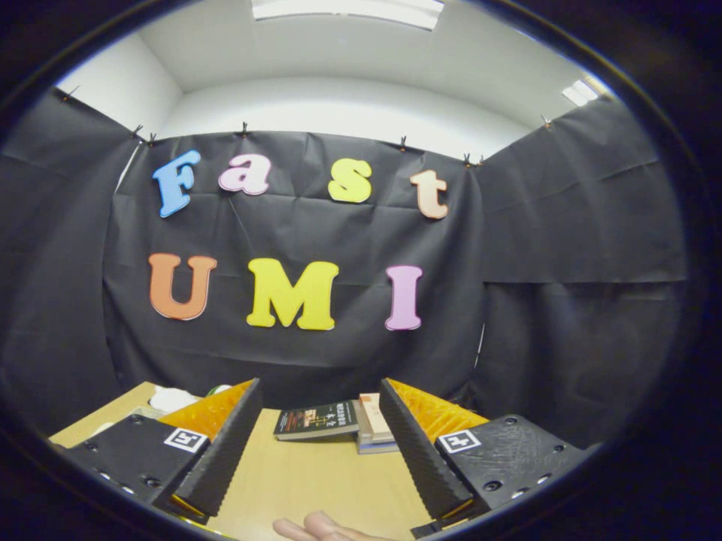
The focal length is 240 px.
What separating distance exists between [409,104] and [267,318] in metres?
1.767

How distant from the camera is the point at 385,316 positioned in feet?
3.201

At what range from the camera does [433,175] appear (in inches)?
45.99

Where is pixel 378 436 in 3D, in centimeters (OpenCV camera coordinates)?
(6.7, 51.1, 50.1)

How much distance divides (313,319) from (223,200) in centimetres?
71.7

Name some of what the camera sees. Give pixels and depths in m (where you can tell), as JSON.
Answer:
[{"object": "dark-covered book", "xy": [317, 420], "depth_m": 0.600}, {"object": "worktop", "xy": [310, 481]}]

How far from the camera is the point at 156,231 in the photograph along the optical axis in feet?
2.649

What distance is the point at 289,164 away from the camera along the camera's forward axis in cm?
100.5

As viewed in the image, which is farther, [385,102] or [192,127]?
[385,102]

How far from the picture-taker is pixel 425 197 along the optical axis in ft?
3.706

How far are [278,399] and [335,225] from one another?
877 mm

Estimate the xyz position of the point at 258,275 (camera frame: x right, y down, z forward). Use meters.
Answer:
(-0.404, 0.021, 0.900)

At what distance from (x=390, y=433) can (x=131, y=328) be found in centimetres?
116.1

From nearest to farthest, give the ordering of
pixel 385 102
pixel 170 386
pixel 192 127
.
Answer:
pixel 170 386 → pixel 192 127 → pixel 385 102

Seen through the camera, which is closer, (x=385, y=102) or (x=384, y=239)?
(x=384, y=239)

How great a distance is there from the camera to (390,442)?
1.676 ft

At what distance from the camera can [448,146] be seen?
1259 millimetres

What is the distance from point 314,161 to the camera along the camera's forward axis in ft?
3.391
